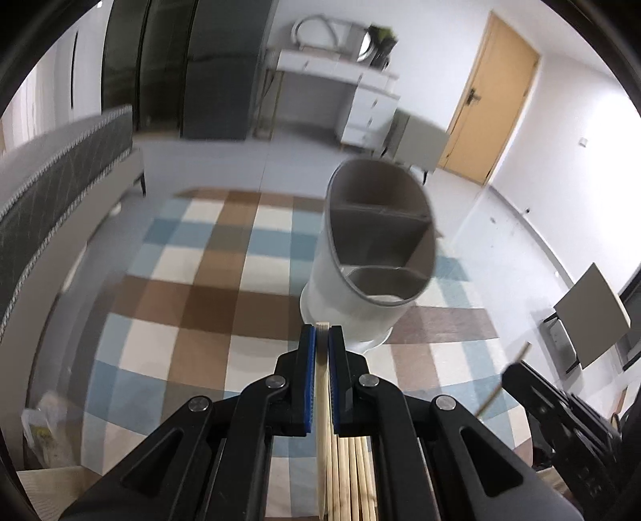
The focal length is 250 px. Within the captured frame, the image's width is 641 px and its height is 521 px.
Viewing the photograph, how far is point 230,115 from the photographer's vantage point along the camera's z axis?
53.14 inches

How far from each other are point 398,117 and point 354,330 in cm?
188.9

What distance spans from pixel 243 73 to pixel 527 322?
2.188 m

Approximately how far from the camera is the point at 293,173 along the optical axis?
1.317 metres

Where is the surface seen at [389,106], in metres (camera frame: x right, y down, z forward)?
(0.516, -1.230, 1.475)

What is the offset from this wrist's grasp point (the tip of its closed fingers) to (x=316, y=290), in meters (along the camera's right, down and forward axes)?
(-0.003, -0.018, 0.102)

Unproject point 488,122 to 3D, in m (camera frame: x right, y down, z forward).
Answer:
(1.872, -1.673, 1.885)

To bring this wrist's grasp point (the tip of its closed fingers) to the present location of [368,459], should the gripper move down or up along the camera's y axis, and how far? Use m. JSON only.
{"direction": "down", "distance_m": 0.149}

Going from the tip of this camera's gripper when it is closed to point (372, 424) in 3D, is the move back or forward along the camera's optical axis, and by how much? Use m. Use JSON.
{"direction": "back", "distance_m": 0.064}

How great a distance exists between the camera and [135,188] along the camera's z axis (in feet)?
3.047

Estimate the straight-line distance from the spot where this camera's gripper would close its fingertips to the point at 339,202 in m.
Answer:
0.122

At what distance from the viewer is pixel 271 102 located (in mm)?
1682

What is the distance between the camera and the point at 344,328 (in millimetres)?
230

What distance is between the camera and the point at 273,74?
148.9 cm

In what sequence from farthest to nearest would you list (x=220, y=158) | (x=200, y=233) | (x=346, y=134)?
(x=346, y=134)
(x=220, y=158)
(x=200, y=233)

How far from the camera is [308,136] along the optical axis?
1.874 meters

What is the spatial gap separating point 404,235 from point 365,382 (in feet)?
0.587

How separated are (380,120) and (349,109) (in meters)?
0.249

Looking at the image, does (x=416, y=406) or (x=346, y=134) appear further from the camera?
(x=346, y=134)

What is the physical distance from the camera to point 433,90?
65.61 inches

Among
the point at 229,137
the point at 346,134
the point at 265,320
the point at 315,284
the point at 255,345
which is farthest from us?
the point at 346,134

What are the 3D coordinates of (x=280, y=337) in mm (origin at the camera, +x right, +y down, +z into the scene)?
(-43, 71, 267)

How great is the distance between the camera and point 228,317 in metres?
0.267

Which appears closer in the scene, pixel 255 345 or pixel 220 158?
pixel 255 345

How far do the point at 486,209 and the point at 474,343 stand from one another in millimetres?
2152

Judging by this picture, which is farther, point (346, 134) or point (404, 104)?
point (404, 104)

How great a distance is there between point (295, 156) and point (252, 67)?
0.706 metres
